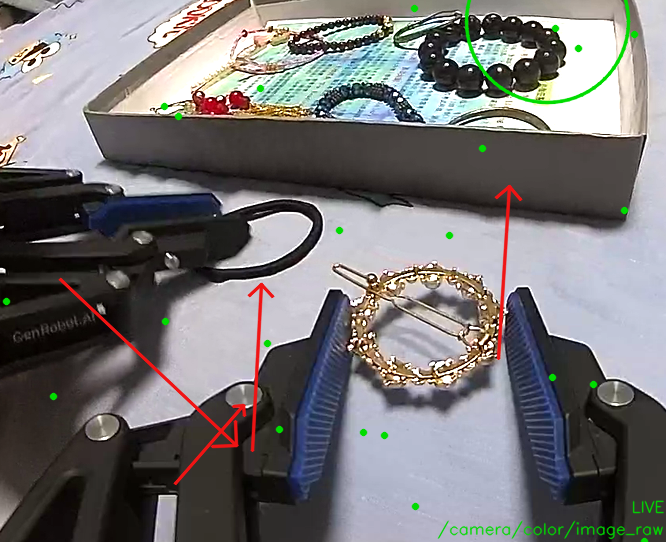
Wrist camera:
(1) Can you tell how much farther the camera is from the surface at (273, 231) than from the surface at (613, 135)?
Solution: Roughly 6.3 cm.
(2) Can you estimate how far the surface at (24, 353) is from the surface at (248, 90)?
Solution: Roughly 22.6 cm.
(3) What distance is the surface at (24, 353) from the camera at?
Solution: Roughly 10.5 cm.
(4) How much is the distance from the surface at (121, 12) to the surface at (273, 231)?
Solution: Roughly 52.7 cm.
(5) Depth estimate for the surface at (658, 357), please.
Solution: Roughly 11.0 cm.
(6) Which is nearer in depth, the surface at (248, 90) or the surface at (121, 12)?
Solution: The surface at (248, 90).
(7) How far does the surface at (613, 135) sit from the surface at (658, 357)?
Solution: Roughly 6.8 cm.
